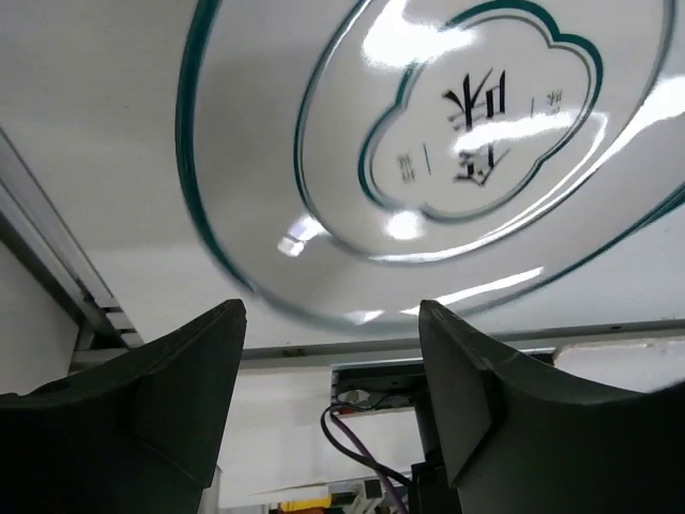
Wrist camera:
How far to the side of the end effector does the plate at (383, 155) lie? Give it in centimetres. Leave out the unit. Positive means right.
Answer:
+2.2
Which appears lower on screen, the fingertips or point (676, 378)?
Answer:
point (676, 378)
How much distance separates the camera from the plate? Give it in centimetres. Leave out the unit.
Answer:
17.4
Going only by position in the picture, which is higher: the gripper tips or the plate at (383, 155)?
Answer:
the plate at (383, 155)
